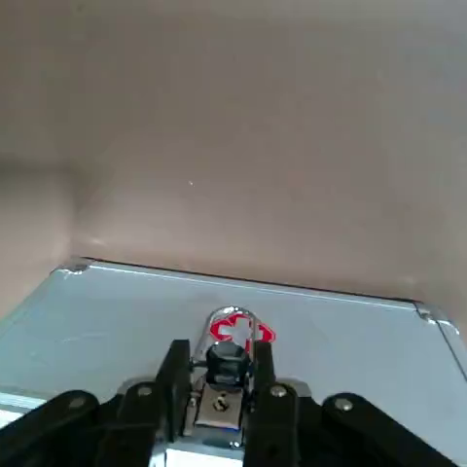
**Question:** how far to the small metal latch near (220,407) from the fingertips
Measure in meters.
**Answer:** 0.023m

